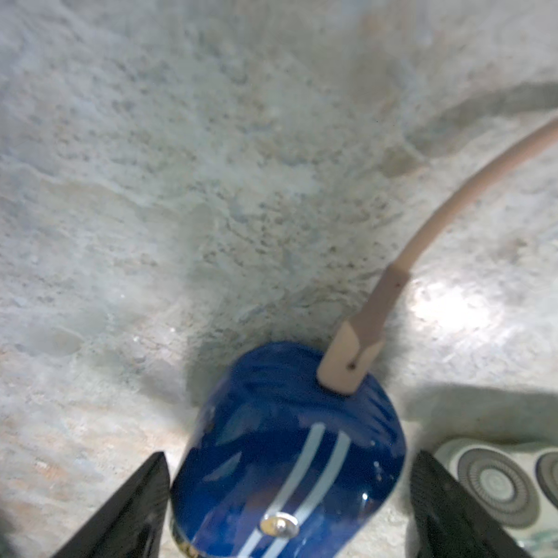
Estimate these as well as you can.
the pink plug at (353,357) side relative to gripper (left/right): right
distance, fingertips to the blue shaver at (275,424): 0.028 metres
